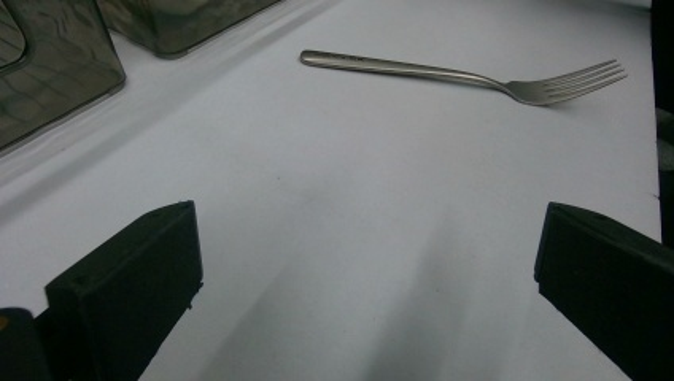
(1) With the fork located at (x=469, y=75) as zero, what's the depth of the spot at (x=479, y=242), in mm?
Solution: -68 mm
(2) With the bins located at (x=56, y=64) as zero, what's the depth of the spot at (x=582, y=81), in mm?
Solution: 69 mm
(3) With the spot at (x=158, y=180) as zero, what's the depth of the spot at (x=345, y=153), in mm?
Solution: 24 mm
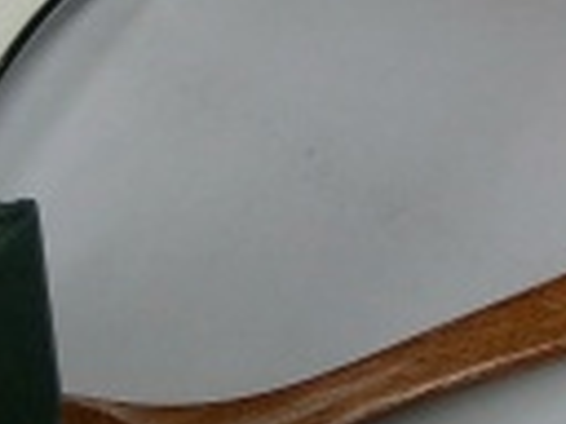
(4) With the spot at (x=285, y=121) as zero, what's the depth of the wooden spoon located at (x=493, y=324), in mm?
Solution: -32 mm
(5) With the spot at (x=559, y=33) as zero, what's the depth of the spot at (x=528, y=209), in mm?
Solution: -25 mm
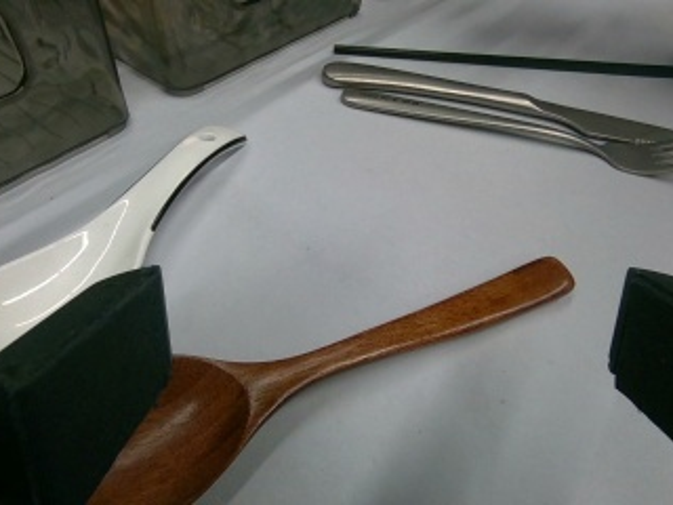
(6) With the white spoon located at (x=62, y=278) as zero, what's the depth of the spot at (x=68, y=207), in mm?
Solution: 31 mm
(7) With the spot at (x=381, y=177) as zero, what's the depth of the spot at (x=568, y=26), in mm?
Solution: 127 mm
